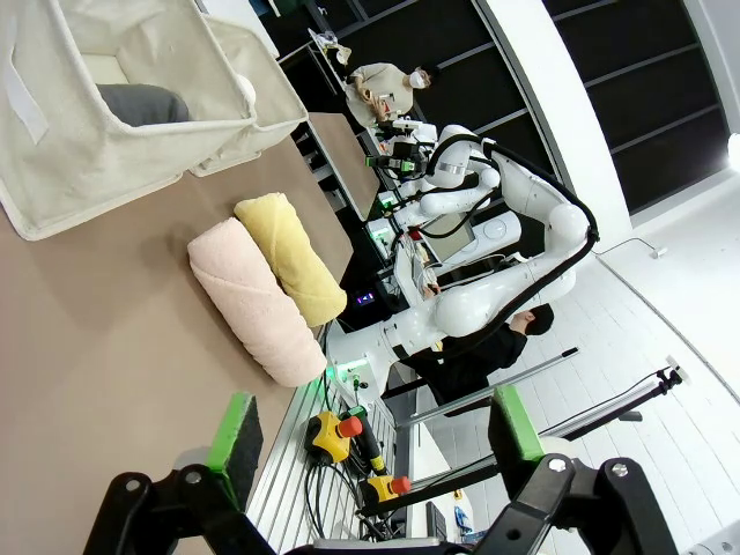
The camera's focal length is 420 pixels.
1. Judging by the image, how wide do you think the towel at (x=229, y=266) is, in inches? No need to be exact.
3
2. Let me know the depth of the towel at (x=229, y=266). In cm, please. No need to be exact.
43
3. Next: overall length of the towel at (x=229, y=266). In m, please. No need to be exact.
0.21
